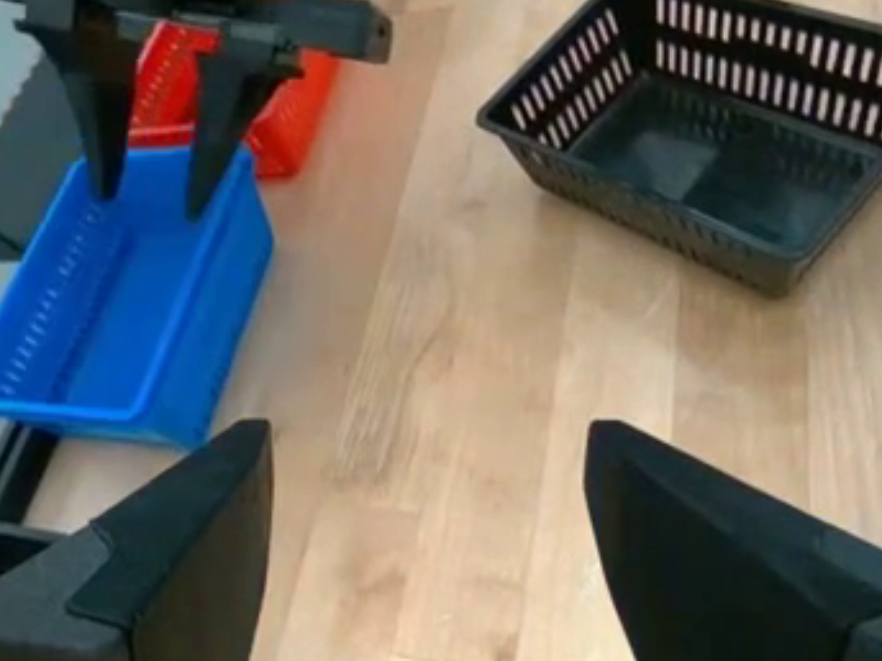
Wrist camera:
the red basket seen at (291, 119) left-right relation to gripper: left
